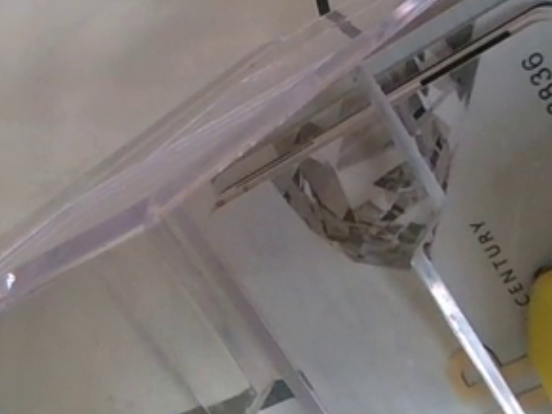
When the spot at (169, 63) and the spot at (533, 198) are compared by camera distance, the farther is the spot at (169, 63).
When the spot at (370, 78) and the spot at (317, 10) are compared by camera distance, the farther is the spot at (317, 10).
The spot at (93, 397) sits 11.2 centimeters from the camera.
Measured from the camera, the spot at (31, 291) is 11.0 centimeters away.
From the viewpoint of this photo, the spot at (387, 94) is 10.5 centimeters away.
Straight-line distance, the spot at (31, 291) to the spot at (370, 78): 5.8 centimeters.
